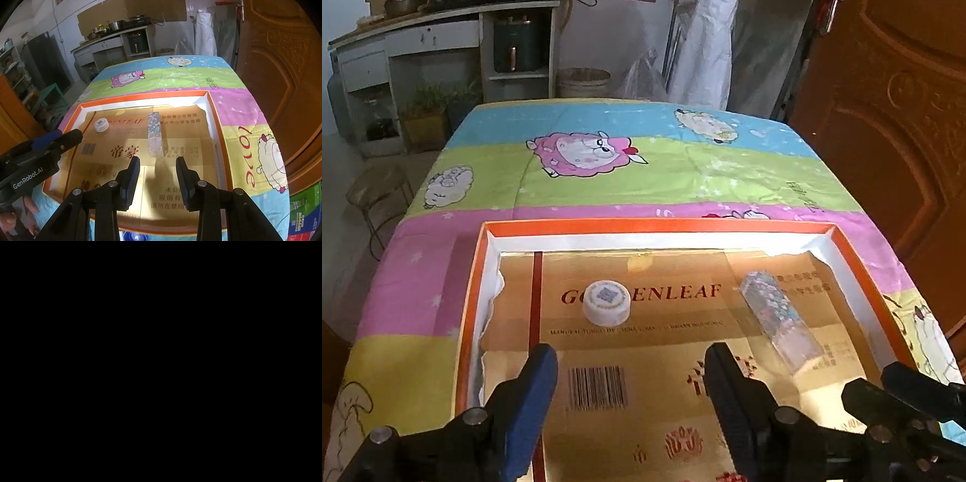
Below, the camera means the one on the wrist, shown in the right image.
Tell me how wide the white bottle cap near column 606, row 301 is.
31 millimeters
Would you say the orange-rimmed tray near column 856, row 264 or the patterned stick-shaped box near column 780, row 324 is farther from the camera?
The orange-rimmed tray
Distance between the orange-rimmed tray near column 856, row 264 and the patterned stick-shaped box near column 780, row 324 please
114 millimeters
